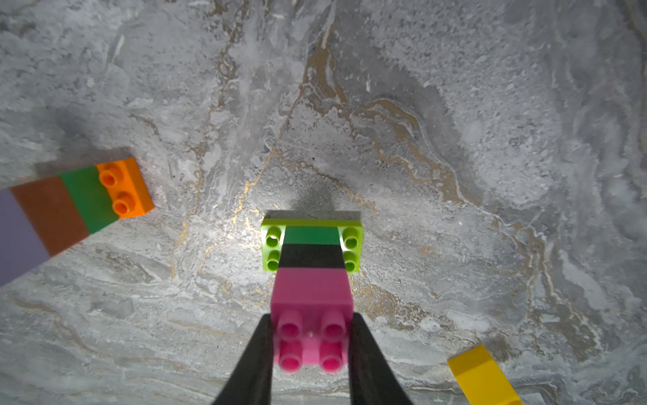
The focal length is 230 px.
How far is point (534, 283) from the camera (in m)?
0.17
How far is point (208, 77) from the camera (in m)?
0.12
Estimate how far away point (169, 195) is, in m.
0.14
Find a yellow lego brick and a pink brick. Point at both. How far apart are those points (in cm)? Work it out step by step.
Yellow lego brick: at (486, 387), depth ≈ 17.1 cm
Pink brick: at (311, 294), depth ≈ 8.5 cm
Difference in the image plane ≈ 16.5 cm
Depth difference = 17.1 - 8.5 = 8.6 cm
Total distance = √(difference in the image plane² + depth difference²) = √(16.5² + 8.6²) = 18.6 cm
